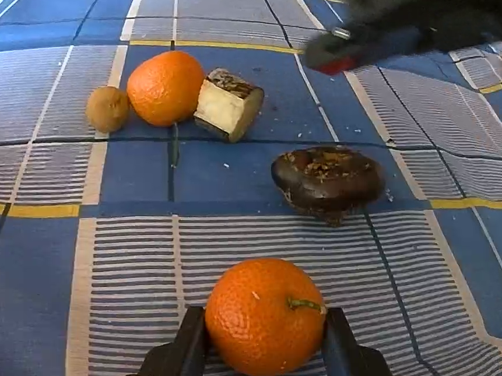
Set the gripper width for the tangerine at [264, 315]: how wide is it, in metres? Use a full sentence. The estimated width of the tangerine at [264, 315] is 0.038 metres.
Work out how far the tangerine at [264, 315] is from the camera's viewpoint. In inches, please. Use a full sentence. In this image, the depth of the tangerine at [264, 315] is roughly 4.1 inches.
